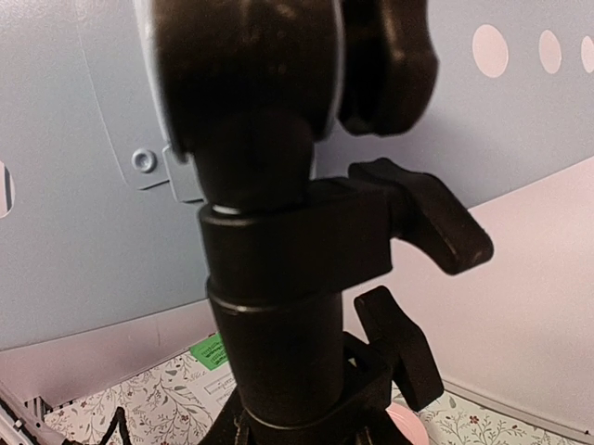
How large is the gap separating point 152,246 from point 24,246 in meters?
0.05

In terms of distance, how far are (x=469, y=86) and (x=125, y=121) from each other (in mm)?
125

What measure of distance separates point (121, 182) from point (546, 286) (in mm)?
521

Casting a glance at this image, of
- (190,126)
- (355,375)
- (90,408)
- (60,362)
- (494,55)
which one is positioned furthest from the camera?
(60,362)

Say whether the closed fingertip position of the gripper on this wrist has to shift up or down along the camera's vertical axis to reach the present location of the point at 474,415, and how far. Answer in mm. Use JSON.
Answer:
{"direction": "down", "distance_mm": 296}

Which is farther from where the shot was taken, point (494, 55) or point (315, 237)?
point (494, 55)

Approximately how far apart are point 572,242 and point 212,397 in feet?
2.28

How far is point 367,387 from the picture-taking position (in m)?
0.07

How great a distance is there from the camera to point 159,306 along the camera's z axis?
0.10 meters

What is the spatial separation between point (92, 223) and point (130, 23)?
6.7 cm

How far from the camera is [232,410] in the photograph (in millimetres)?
69

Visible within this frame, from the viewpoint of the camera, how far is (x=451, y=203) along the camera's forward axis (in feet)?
0.21

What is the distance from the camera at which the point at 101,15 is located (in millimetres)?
75

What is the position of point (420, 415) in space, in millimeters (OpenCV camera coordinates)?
(220, 350, 465)

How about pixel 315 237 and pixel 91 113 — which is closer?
pixel 315 237

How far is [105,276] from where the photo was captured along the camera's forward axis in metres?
0.09

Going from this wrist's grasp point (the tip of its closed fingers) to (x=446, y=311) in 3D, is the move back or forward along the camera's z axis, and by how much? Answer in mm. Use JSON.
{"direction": "forward", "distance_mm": 425}

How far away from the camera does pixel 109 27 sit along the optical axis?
77mm

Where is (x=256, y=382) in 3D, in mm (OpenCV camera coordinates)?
(-8, 31, 54)

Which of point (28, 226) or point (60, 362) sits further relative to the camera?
point (60, 362)

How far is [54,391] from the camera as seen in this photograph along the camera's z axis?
0.55 meters

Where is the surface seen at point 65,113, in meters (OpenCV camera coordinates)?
(-0.075, -0.035, 0.079)

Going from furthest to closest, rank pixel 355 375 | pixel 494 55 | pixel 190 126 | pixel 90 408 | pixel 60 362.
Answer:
pixel 60 362 → pixel 90 408 → pixel 494 55 → pixel 355 375 → pixel 190 126

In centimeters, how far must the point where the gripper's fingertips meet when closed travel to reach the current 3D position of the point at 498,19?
16.6

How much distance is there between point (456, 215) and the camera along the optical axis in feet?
0.20

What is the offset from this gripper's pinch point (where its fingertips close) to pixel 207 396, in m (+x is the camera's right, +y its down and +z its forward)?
(-0.190, 0.312, 0.476)

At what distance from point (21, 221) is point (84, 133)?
0.131 feet
